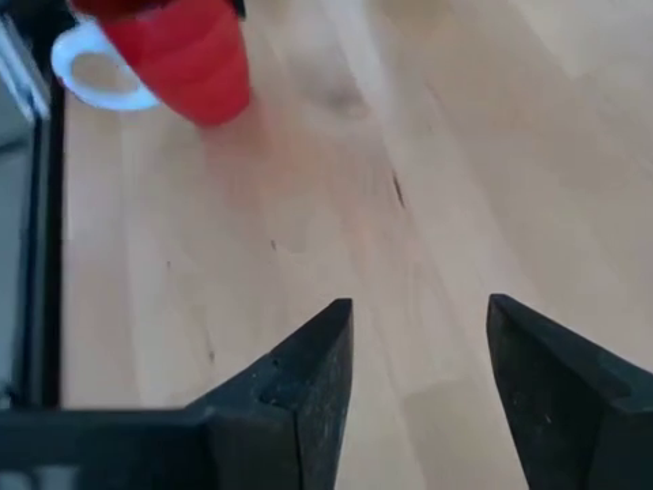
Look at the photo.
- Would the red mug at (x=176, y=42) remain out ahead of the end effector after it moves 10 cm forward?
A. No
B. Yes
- B.
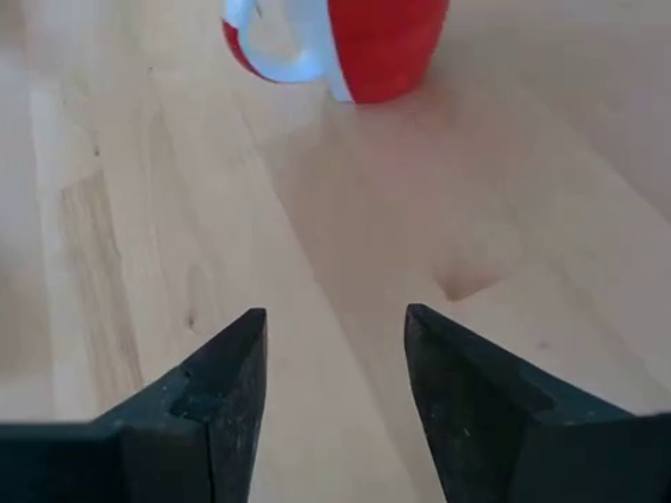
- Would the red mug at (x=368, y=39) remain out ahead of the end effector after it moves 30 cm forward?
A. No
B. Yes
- A.
